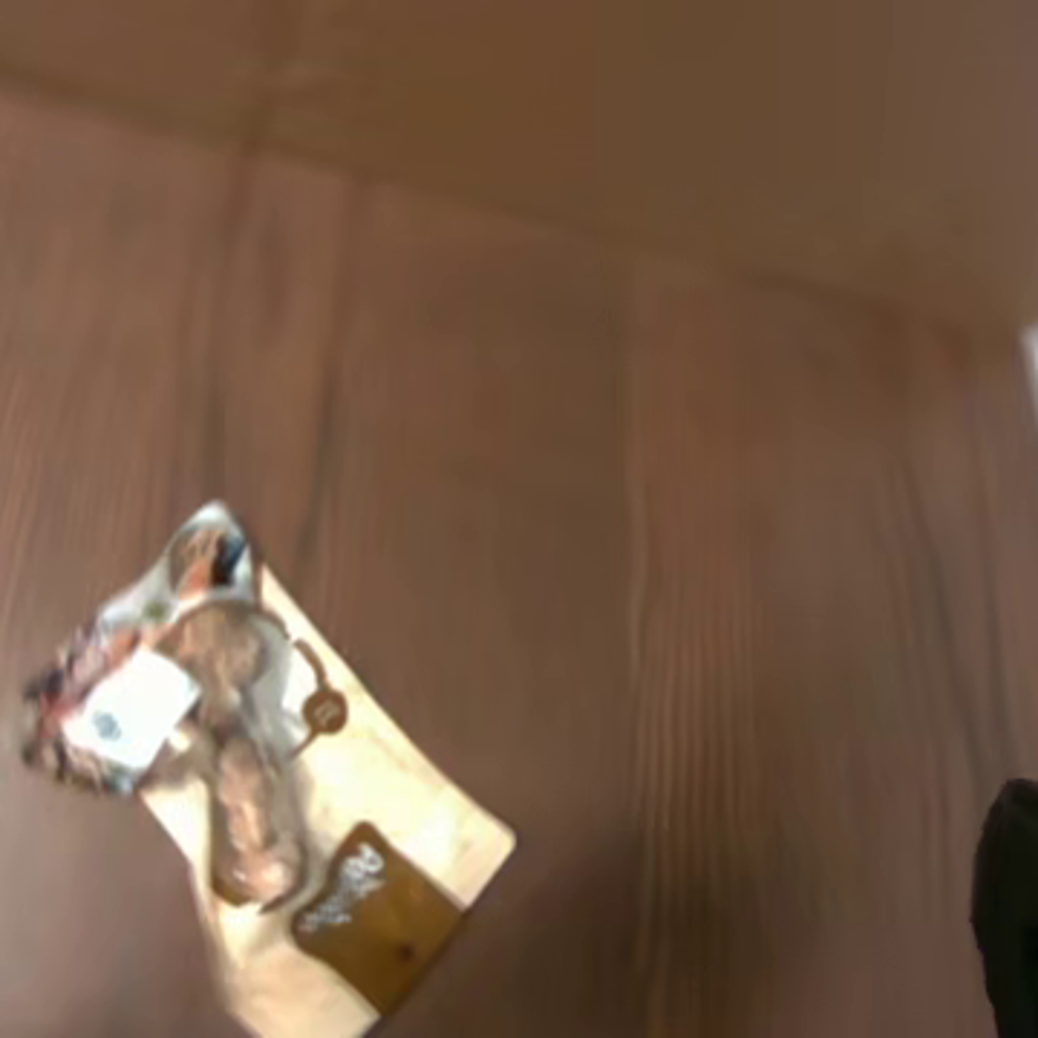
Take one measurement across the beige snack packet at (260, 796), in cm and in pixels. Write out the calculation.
Real size ≈ 22.8 cm
Edge pixels: (98, 613), (419, 976)
Apparent size = √((419 − 98)² + (976 − 613)²) = 485 px
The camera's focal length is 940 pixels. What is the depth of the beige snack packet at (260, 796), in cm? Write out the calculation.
Distance from the camera = focal length × real size / apparent size = 940 × 22.8 / 485 = 44.2 cm
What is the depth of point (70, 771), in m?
0.39
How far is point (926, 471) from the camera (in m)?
0.65
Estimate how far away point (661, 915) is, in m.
0.49
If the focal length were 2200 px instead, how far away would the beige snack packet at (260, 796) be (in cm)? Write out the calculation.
Distance from the camera = focal length × real size / apparent size = 2200 × 22.8 / 485 = 103.4 cm
